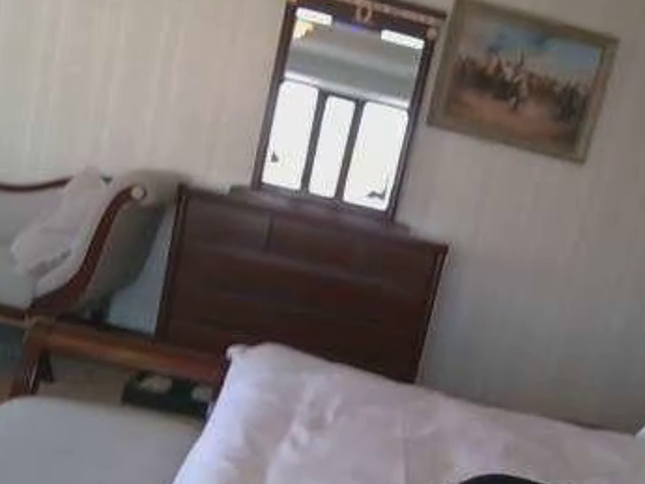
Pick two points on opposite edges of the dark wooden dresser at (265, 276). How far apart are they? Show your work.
True size ≈ 114.4 cm
Endpoints: (168, 260), (432, 304)
Apparent size = sqrt((432 - 168)^2 + (304 - 260)^2) = 268 px
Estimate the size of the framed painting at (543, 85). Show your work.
True size ≈ 80.0 cm
Endpoints: (441, 59), (601, 100)
Apparent size = sqrt((601 - 441)^2 + (100 - 59)^2) = 165 px
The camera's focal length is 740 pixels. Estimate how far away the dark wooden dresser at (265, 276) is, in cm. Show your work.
Distance = focal length * true size / apparent size = 740 * 114.4 / 268 = 315.9 cm
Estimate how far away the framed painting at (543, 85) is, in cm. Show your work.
Distance = focal length * true size / apparent size = 740 * 80.0 / 165 = 358.8 cm
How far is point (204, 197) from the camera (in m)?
3.080
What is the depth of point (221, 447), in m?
1.207
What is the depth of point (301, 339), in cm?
324.7
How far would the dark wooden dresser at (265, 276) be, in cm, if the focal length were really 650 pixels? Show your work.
Distance = focal length * true size / apparent size = 650 * 114.4 / 268 = 277.5 cm
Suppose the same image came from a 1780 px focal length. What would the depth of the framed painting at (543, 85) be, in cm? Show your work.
Distance = focal length * true size / apparent size = 1780 * 80.0 / 165 = 863.0 cm
